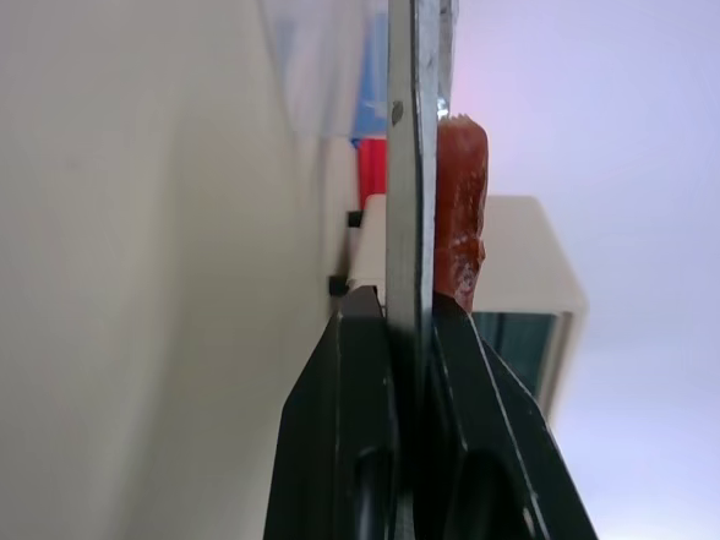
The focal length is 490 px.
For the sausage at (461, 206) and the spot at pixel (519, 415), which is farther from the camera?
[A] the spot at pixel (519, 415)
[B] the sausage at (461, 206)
B
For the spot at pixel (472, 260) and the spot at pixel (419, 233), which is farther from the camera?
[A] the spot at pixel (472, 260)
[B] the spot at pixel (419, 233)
A
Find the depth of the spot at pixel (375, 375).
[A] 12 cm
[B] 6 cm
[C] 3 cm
B
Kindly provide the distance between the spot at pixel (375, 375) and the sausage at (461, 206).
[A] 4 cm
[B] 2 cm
A
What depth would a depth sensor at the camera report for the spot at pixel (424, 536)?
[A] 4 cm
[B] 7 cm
B
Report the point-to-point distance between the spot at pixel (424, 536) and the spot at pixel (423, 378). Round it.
2 cm
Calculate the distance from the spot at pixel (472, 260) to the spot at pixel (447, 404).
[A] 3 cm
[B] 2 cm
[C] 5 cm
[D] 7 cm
C
